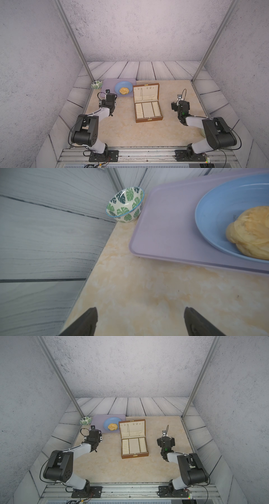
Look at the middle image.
How much left-right adjustment before the fingers are lined up with the lilac tray at (167, 226)?
[A] left by 76 mm
[B] right by 76 mm
[B] right by 76 mm
How far is it from the fingertips to the leaf-patterned bowl at (125, 204)?
[A] 337 mm
[B] 722 mm
[A] 337 mm
The blue plate at (215, 211) on the left side of the tool?
[A] No
[B] Yes
[A] No
In the eye-in-hand camera, how far vertically is the blue plate at (215, 211) from the gripper's approach line?
[A] down by 78 mm
[B] up by 78 mm
[B] up by 78 mm
On the wrist camera, does the arm need to shift up or down to be pointed dead at the lilac tray at (167, 226)?
[A] up
[B] down
[A] up
How much reach is still needed along the approach axis to get level with the blue plate at (215, 211)?
[A] 328 mm
[B] 233 mm
[C] 166 mm
[D] 118 mm
[C] 166 mm
